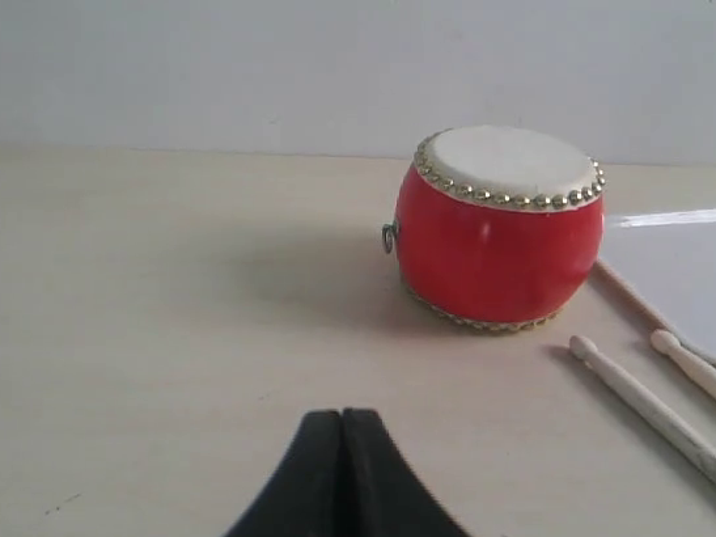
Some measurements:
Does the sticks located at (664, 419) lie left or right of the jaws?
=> right
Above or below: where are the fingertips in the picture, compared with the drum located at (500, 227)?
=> below
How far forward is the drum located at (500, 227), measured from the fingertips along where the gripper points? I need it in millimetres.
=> ~271mm
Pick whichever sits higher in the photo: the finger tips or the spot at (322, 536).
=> the finger tips
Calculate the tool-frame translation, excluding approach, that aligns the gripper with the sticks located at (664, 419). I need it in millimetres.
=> 187mm right, then 131mm down
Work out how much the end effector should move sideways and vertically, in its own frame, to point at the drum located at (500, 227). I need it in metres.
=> 0.097m right, then 0.030m down
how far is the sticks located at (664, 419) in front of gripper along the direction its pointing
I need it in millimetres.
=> ~221mm
